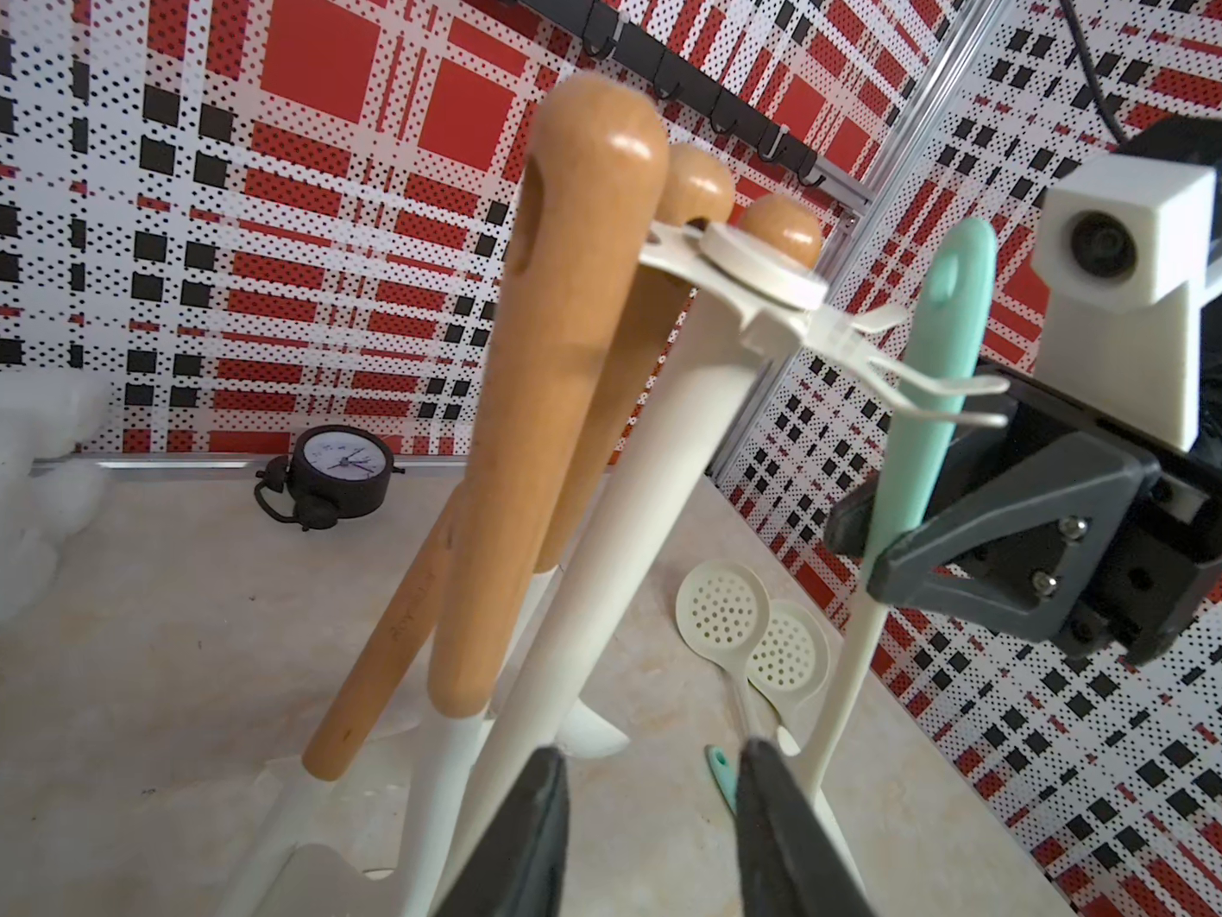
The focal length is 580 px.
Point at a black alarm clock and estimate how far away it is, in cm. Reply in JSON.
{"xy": [337, 468], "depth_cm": 55.0}
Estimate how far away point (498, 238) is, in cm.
59.6
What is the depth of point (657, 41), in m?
0.510
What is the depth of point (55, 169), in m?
0.391
